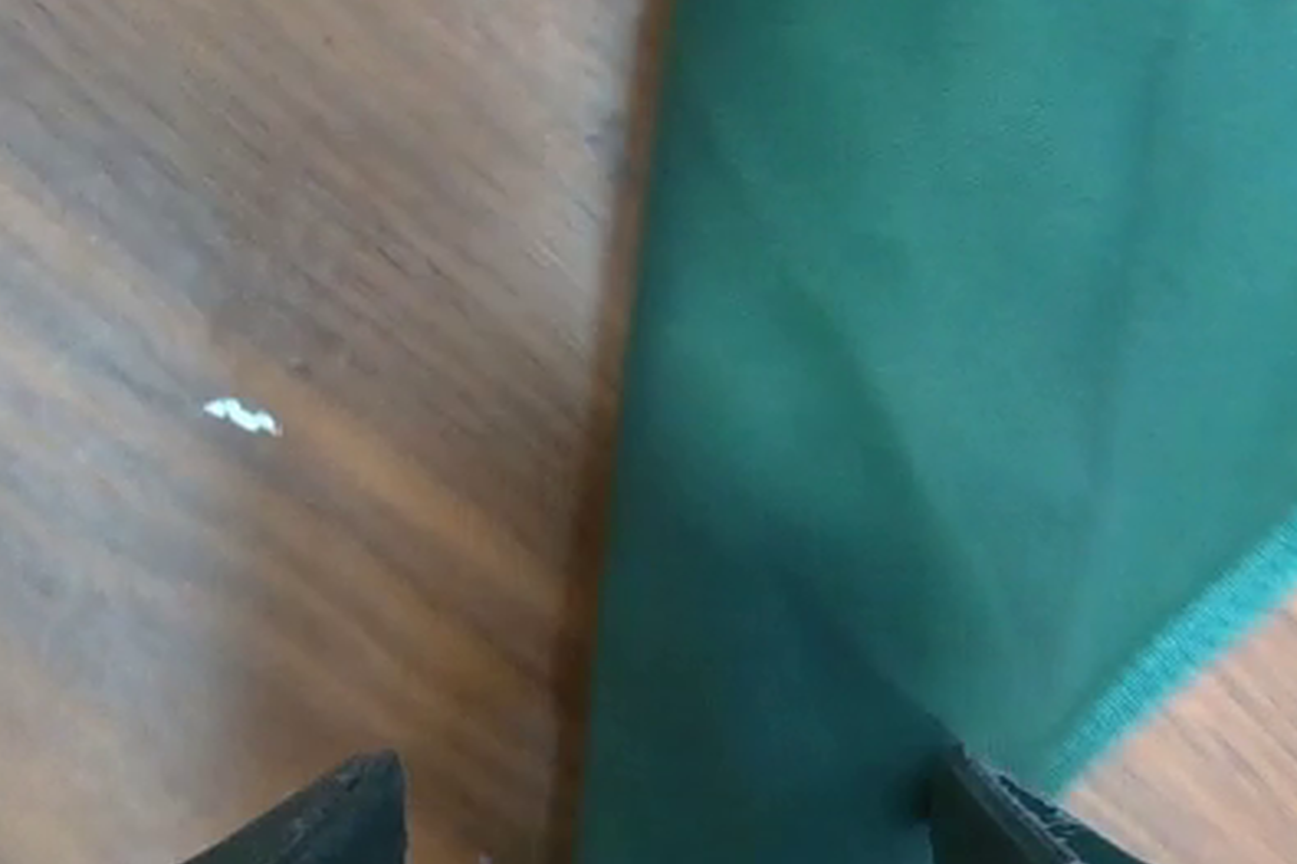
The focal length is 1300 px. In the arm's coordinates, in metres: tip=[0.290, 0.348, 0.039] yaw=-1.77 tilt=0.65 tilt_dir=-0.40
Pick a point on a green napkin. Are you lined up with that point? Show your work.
Green napkin: at (980, 412)
Spot straight below the gripper: (650, 747)
Offset right in the image ≈ 0.042 m
Offset up in the image ≈ 0.040 m
Image right, in the arm's axes = (cos(yaw), sin(yaw)) = (cos(-1.77), sin(-1.77)) = (-0.198, -0.980)
Image up, in the arm's axes = (-sin(yaw), cos(yaw)) = (0.980, -0.198)
Move = offset right * image right + offset up * image up = 0.042 * (-0.198, -0.980) + 0.040 * (0.980, -0.198) = (0.031, -0.049) m
Goal = tip + move = (0.290, 0.348) + (0.031, -0.049) = (0.321, 0.299) m
Distance to move = sqrt(0.031^2 + (-0.049)^2) = 0.058 m
Lined up (within 0.02 m)? 0.058 >= 0.02, so no
